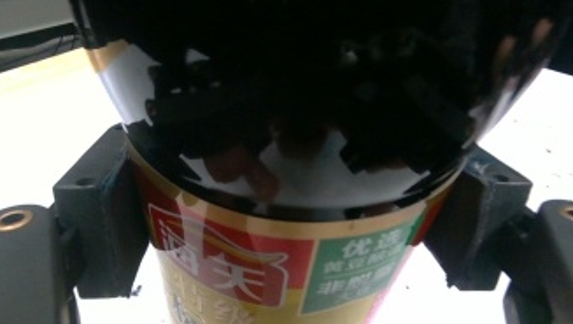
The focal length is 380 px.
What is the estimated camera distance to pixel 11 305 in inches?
2.08

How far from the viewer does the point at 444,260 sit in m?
0.10

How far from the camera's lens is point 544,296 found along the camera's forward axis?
7.5 centimetres

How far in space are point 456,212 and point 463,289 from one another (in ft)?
0.06

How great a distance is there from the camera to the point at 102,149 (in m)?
0.09

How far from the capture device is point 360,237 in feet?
0.23

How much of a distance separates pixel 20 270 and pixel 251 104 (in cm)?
4.7

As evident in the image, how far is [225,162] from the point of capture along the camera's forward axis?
0.06m

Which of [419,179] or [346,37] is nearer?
[346,37]

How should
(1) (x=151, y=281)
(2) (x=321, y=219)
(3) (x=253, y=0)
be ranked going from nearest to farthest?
1. (3) (x=253, y=0)
2. (2) (x=321, y=219)
3. (1) (x=151, y=281)

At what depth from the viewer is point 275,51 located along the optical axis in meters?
0.05

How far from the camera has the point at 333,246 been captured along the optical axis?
0.234ft

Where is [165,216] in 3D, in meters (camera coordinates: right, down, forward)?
(-0.025, 0.011, 0.075)

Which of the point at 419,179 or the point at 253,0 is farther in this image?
the point at 419,179

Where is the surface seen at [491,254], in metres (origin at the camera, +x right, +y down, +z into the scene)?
(0.045, 0.021, 0.088)

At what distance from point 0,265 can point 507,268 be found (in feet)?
0.32

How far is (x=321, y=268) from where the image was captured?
0.245 feet

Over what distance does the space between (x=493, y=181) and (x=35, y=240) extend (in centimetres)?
9.1

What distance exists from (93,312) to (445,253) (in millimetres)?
189

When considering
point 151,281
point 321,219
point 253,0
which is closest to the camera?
point 253,0

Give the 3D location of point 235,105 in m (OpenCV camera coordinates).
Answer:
(-0.007, -0.008, 0.053)
